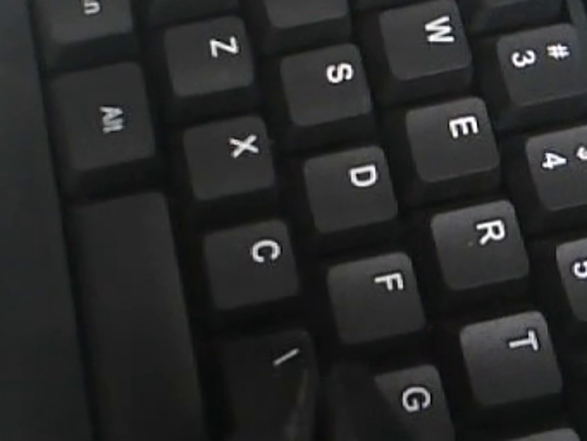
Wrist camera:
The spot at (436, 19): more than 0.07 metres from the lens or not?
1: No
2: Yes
2: Yes
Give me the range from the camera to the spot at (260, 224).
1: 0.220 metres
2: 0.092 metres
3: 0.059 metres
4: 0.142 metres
4: 0.142 metres
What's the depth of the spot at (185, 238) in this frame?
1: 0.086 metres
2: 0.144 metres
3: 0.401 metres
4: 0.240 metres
2: 0.144 metres
